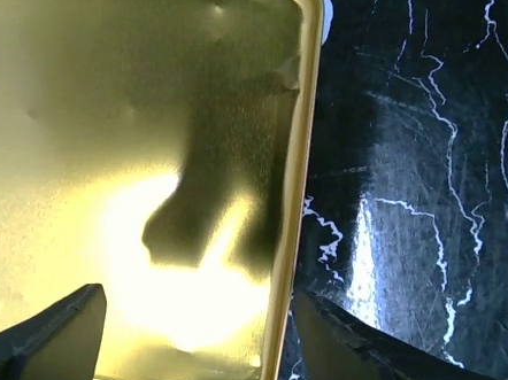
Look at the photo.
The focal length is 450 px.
How much does the wrist need to advance for the fingertips to be even with the gold tin at (60,126)? Don't use digits.
Answer:
six centimetres
How far do I shift left or right to line up with the gold tin at (60,126)? Don't use digits.
Answer:
five centimetres to the left
